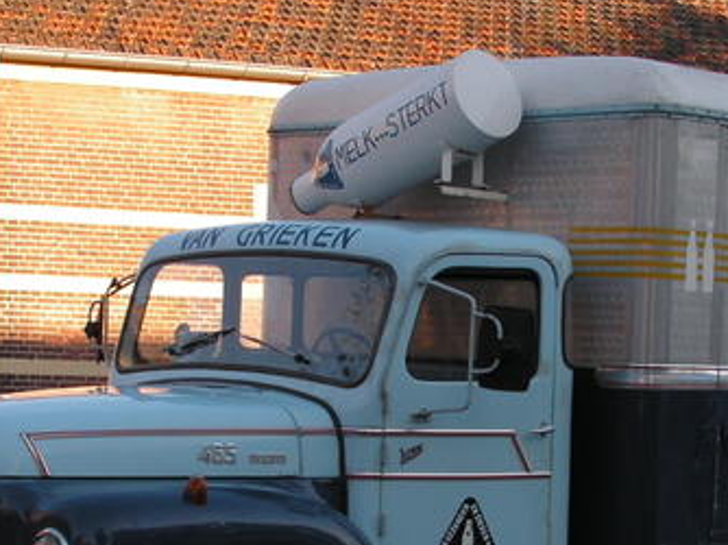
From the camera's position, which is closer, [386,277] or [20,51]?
[386,277]

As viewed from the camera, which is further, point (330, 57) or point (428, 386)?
point (330, 57)

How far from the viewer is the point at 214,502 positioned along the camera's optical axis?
7394 millimetres

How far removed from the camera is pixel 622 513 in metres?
8.64

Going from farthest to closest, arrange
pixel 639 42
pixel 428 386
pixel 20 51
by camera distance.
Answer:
pixel 639 42 > pixel 20 51 > pixel 428 386

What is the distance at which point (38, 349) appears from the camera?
71.0 ft

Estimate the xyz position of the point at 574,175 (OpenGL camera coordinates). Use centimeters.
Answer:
(93, 43, -883)

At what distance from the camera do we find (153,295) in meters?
9.05

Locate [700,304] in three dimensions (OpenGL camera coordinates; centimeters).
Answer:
(150, -14, -880)

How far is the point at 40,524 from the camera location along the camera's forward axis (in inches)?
279

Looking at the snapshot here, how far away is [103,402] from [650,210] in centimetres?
253

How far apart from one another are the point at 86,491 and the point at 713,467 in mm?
3046

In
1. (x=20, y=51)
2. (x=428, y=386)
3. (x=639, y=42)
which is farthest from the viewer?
(x=639, y=42)

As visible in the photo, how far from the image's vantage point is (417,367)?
8.21 metres

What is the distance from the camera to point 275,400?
8.04m

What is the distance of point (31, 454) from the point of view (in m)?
7.35

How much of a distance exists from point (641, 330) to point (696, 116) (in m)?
0.97

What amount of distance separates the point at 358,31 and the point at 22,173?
4704 millimetres

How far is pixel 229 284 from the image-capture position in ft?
28.5

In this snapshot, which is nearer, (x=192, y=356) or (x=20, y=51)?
(x=192, y=356)

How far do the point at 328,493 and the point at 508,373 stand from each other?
3.35 feet

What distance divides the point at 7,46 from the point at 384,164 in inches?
517

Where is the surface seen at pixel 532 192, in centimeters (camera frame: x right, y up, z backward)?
(76, 36, -895)
